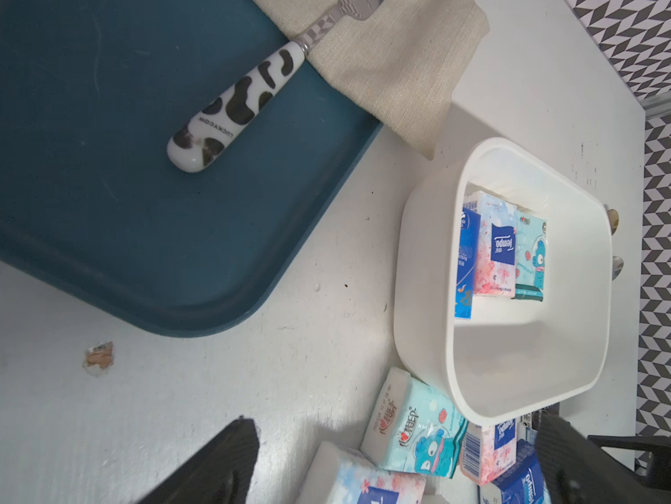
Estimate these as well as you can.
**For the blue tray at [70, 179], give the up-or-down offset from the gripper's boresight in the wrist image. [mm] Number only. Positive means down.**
-60

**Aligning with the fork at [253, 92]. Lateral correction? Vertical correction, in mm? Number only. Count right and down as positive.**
[-58, -88]

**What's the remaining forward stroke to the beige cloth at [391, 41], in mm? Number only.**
165

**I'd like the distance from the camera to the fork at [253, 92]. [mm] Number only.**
141

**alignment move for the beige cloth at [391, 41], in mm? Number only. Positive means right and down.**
[+10, -115]

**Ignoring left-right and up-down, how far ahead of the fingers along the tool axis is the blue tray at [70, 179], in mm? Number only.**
52

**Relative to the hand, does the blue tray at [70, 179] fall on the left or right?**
left

